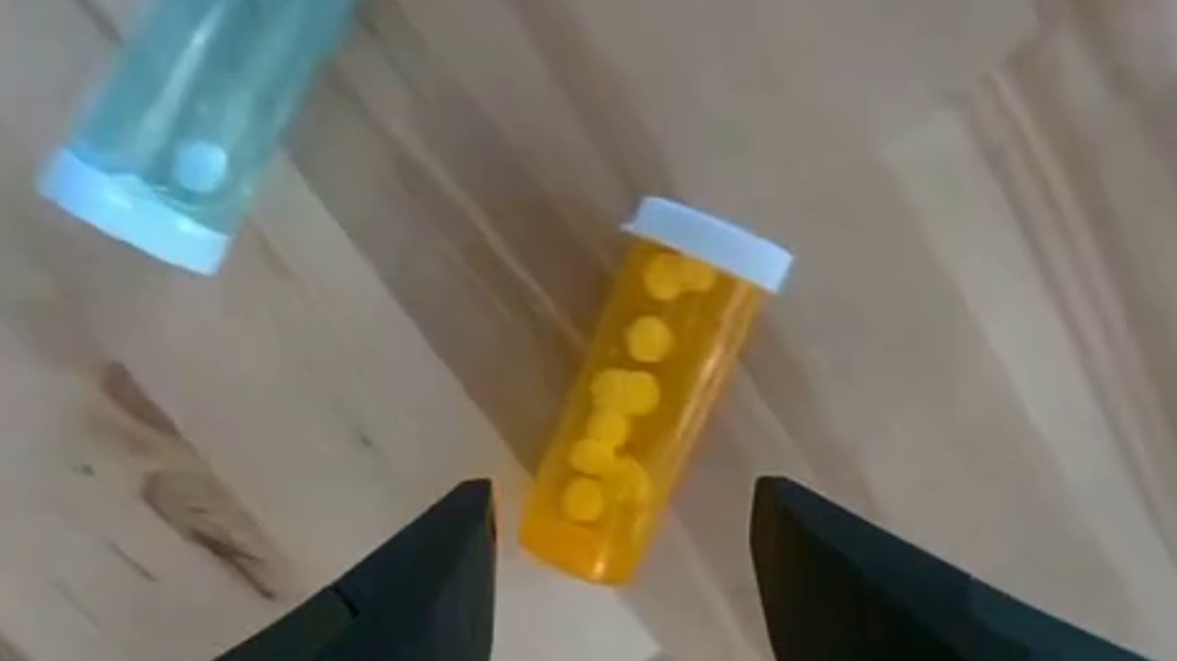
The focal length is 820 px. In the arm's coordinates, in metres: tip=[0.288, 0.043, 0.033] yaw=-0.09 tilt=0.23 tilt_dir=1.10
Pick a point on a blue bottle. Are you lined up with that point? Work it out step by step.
Blue bottle: pixel (231, 67)
Where the gripper would land: (614, 465)
Offset right in the image: about -0.057 m
Offset up in the image: about 0.060 m
Image right, in the arm's axes = (cos(yaw), sin(yaw)) = (cos(-0.09), sin(-0.09)) = (0.996, -0.090)
Image up, in the arm's axes = (-sin(yaw), cos(yaw)) = (0.090, 0.996)
Move = offset right * image right + offset up * image up = -0.057 * (0.996, -0.090) + 0.060 * (0.090, 0.996) = (-0.051, 0.065) m
New position = tip + move = (0.288, 0.043) + (-0.051, 0.065) = (0.237, 0.108) m
Length of the move = sqrt((-0.051)^2 + 0.065^2) = 0.083 m
Lined up (within 0.02 m)? 0.083 >= 0.02, so no
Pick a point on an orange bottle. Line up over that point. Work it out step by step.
Orange bottle: pixel (639, 391)
Where the gripper would land: (614, 465)
Offset right in the image: about 0.004 m
Offset up in the image: about 0.011 m
Image right, in the arm's axes = (cos(yaw), sin(yaw)) = (cos(-0.09), sin(-0.09)) = (0.996, -0.090)
Image up, in the arm's axes = (-sin(yaw), cos(yaw)) = (0.090, 0.996)
Move = offset right * image right + offset up * image up = 0.004 * (0.996, -0.090) + 0.011 * (0.090, 0.996) = (0.005, 0.011) m
New position = tip + move = (0.288, 0.043) + (0.005, 0.011) = (0.293, 0.054) m
Length of the move = sqrt(0.005^2 + 0.011^2) = 0.012 m
Lined up before moving (within 0.02 m)? 0.012 < 0.02, so yes
